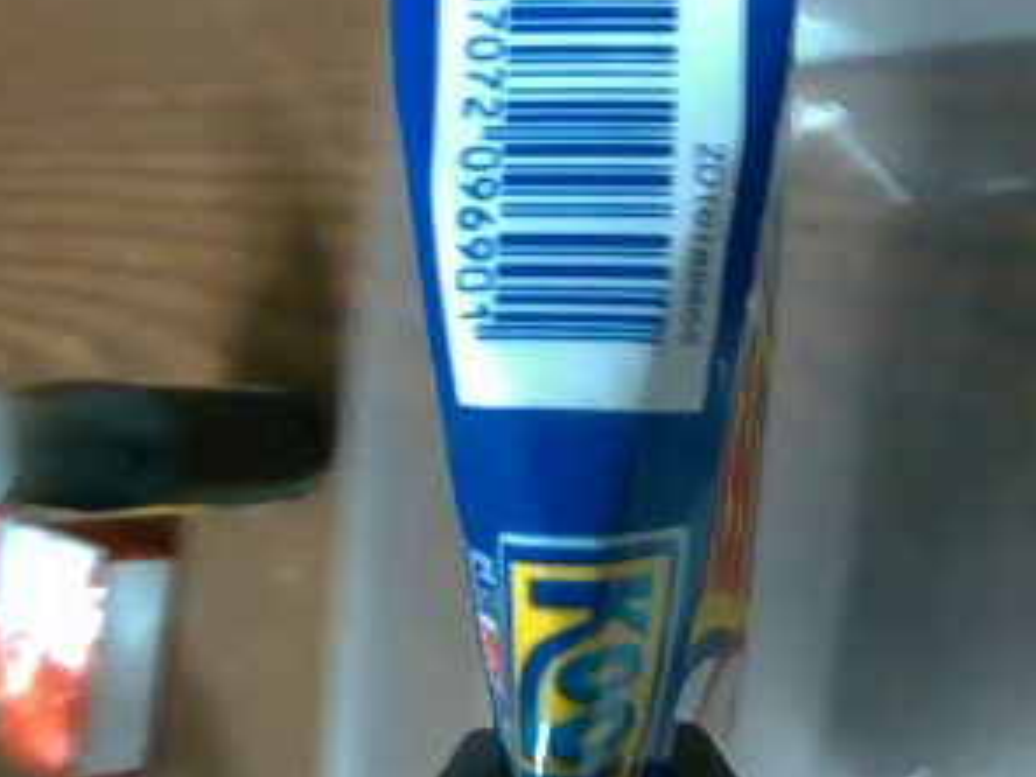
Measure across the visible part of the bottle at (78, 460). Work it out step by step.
Real size ~ 3.0 cm
Opposite edges: (78, 383), (78, 509)
Apparent size = 509 - 383 = 126 px
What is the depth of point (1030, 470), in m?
0.217
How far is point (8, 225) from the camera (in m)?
0.414
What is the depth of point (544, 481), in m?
0.069
